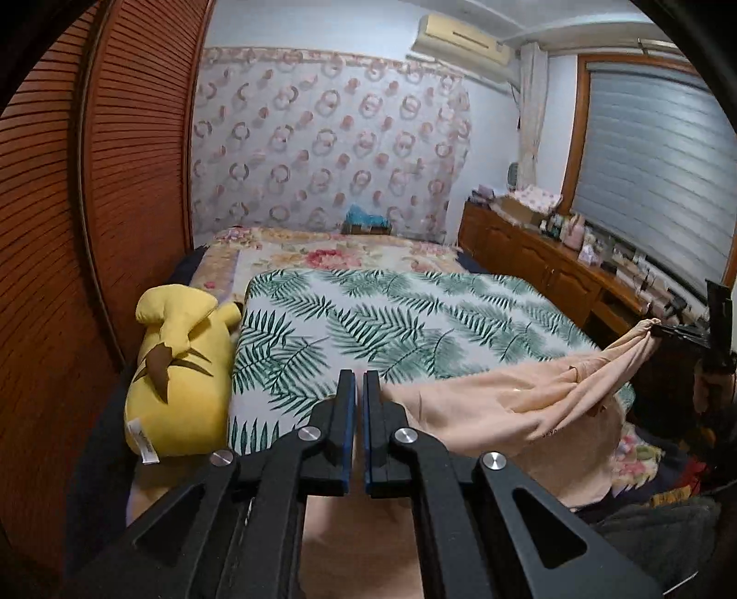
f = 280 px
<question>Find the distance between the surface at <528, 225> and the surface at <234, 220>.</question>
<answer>around 2.20 m</answer>
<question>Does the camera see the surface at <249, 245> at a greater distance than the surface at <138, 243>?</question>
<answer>yes</answer>
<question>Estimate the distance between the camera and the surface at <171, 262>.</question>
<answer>around 0.97 m</answer>
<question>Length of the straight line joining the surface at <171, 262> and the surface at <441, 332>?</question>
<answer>around 1.08 m</answer>
